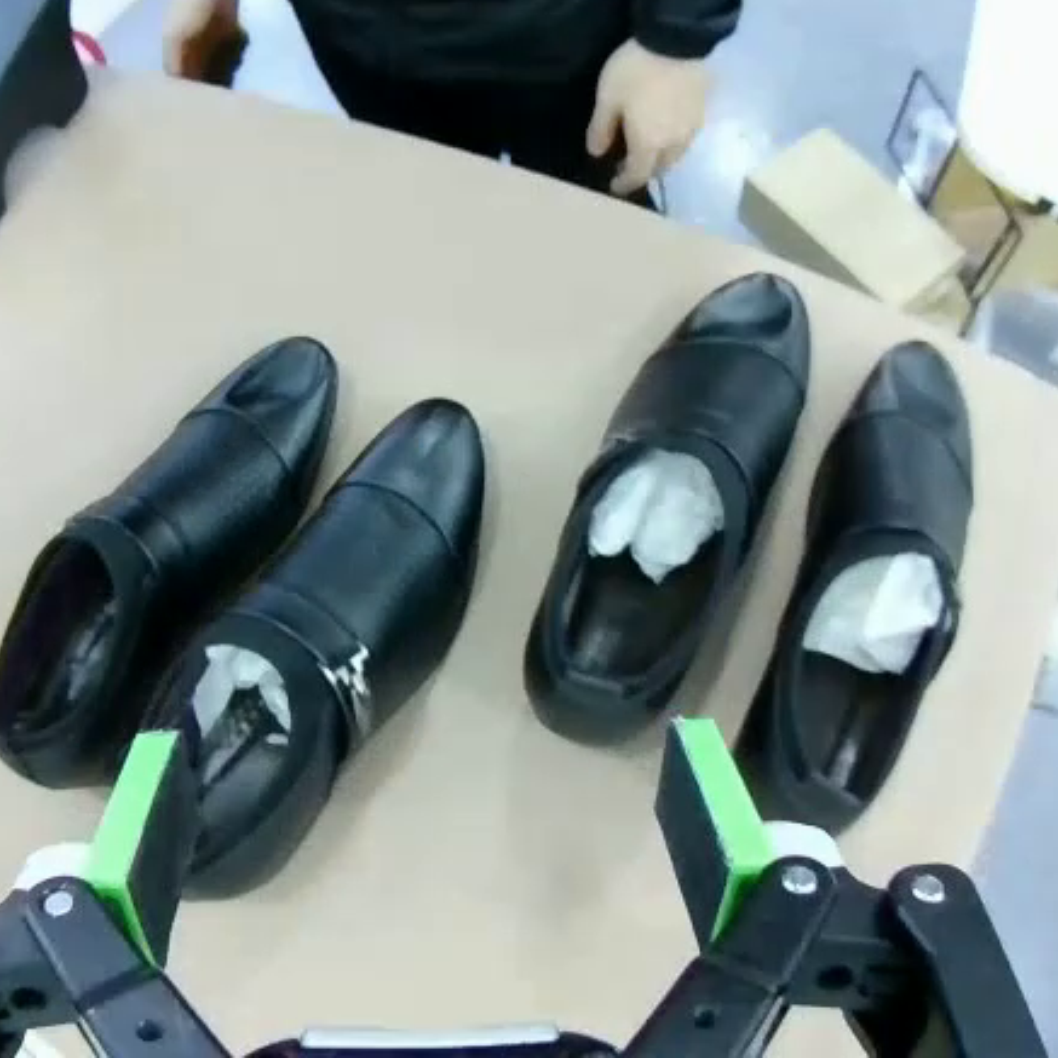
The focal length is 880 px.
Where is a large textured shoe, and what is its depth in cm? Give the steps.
Location: (664, 519)
Endpoints: (585, 473), (751, 536)
Apparent span = sqrt((751 - 585)^2 + (536 - 473)^2) = 178 px
Actual span: about 7.6 cm
Depth = focal length * actual span / apparent span = 880 * 7.6 / 178 = 37.6 cm
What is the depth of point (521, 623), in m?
0.43
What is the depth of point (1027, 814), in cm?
113.6
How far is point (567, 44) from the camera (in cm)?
64.5
